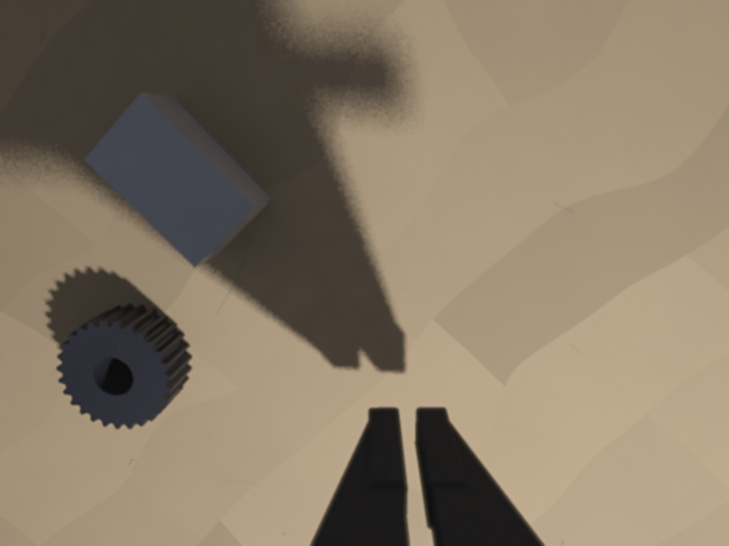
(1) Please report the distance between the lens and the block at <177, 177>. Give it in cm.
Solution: The camera is 12.0 cm from the block at <177, 177>.
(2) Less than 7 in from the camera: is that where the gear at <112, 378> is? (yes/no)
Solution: Yes.
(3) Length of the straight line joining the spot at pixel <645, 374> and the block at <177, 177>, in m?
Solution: It comes to 0.128 m.
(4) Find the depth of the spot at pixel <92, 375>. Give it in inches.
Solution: About 5.4 in.
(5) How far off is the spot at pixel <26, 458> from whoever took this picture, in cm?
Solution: The spot at pixel <26, 458> sits about 16.3 cm away.
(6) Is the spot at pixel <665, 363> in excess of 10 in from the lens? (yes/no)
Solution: No.
